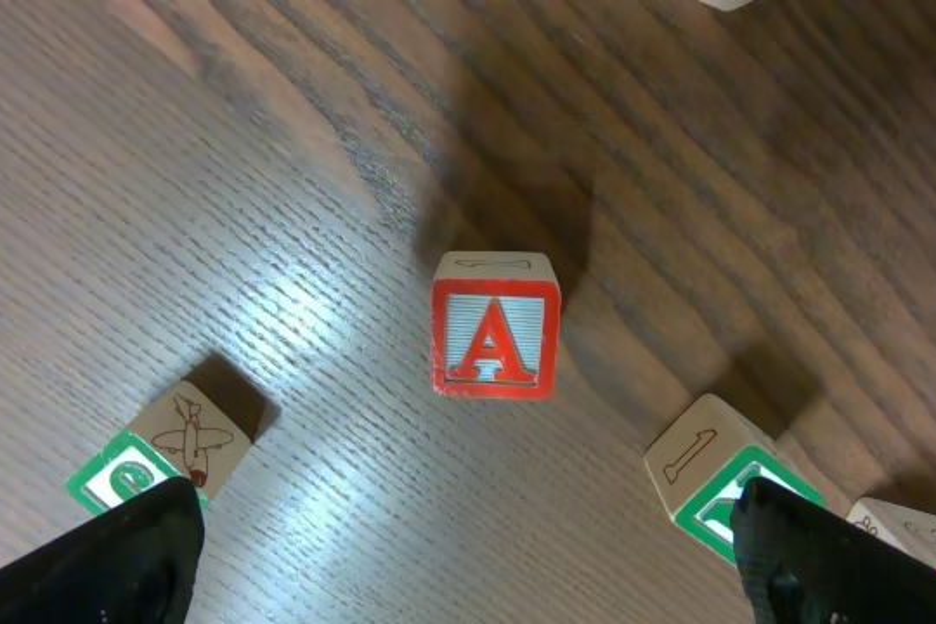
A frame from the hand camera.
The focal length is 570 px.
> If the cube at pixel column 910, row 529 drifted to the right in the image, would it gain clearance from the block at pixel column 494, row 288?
yes
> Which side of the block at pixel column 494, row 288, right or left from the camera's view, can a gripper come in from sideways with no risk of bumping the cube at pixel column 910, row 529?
left
